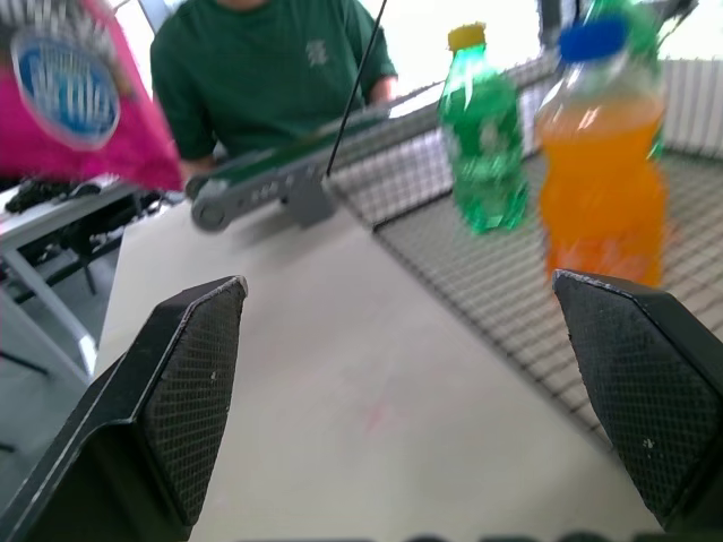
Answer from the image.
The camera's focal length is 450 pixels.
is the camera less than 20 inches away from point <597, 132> Yes.
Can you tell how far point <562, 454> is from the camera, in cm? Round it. Depth: 20 centimetres.
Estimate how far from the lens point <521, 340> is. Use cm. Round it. It's 27 centimetres away.
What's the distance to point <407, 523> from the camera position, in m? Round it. I'd estimate 0.20 metres.
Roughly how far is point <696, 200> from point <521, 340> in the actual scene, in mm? Roughly 175 millimetres in a straight line.
